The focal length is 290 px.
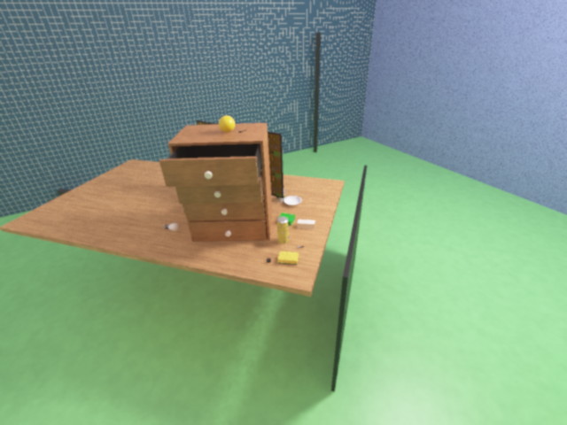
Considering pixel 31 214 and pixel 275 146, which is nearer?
pixel 275 146

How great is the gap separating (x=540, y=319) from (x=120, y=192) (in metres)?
2.816

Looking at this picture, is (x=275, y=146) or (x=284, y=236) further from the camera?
(x=275, y=146)

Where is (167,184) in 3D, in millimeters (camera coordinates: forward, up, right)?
(1147, 109, -453)

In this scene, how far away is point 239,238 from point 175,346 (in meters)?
0.835

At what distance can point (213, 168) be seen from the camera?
3.641 feet

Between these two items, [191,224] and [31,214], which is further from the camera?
[31,214]

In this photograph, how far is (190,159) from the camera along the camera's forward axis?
1.092m

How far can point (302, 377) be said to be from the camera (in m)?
1.561

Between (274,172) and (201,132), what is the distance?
1.454 feet

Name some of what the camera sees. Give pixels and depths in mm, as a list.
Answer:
- sponge (288, 258): 1317 mm
- can (283, 230): 1399 mm

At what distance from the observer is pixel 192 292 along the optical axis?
6.879 ft

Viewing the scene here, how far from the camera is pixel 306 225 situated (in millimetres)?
1538

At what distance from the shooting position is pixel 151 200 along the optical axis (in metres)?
1.873

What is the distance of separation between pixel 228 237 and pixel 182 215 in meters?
0.414

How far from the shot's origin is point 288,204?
1.745 meters

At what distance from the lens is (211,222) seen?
1.413 meters

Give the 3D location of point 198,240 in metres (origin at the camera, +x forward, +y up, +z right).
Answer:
(1.471, -0.140, -0.429)
